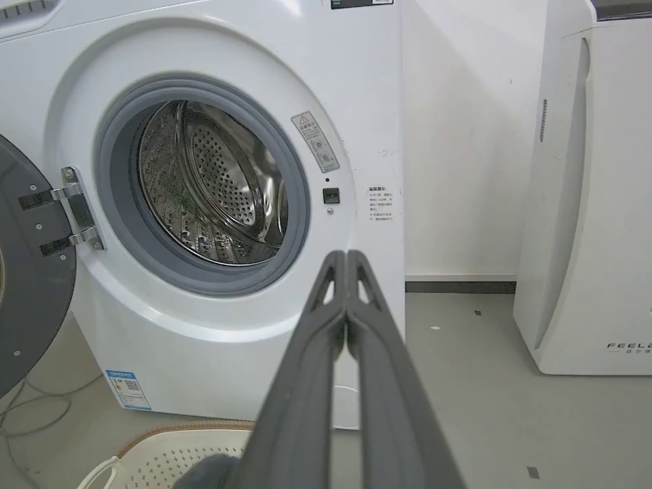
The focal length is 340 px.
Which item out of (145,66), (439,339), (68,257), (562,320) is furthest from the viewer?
(439,339)

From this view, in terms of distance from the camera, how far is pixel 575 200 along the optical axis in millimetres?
545

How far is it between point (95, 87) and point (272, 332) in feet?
1.44

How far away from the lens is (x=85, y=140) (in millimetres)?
496

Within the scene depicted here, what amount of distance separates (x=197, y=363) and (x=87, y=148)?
0.40 m

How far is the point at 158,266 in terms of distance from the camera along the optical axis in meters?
0.57

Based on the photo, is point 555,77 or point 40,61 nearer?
point 40,61

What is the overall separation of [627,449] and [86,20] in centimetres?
104.9

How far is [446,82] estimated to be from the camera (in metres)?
0.79

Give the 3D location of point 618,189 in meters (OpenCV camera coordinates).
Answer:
(0.452, -0.086, 0.486)

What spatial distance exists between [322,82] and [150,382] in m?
0.64

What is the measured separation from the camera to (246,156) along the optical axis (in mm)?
830

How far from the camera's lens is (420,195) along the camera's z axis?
0.92 metres

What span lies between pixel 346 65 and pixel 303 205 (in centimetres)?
18.4

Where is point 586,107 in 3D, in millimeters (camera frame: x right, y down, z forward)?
(392, -206, 474)

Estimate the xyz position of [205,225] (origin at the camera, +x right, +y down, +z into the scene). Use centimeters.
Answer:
(-31.7, -5.1, 89.4)

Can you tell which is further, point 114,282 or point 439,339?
point 439,339

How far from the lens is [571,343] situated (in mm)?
640

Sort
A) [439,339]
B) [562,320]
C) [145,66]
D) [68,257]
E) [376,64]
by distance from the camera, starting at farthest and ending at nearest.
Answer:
[439,339] → [562,320] → [68,257] → [145,66] → [376,64]

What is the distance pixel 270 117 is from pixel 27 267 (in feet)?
1.34

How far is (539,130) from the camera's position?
0.63m

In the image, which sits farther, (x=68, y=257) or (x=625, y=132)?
(x=68, y=257)

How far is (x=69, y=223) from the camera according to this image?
51.9 centimetres
